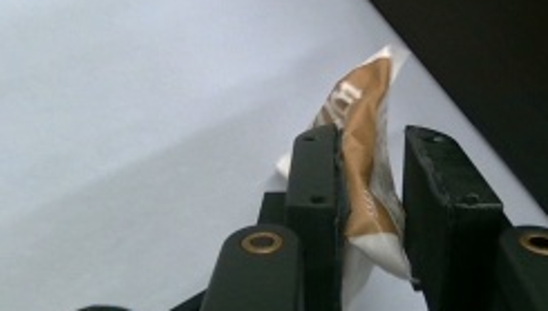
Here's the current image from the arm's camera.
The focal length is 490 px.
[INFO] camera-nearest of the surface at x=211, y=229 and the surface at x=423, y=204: surface at x=423, y=204
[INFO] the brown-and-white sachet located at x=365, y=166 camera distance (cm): 9.5
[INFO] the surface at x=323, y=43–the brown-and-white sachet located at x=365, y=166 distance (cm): 6.7
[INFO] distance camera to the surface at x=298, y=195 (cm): 7.7
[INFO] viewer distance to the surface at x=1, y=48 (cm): 13.8
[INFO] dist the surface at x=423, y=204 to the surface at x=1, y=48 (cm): 12.0
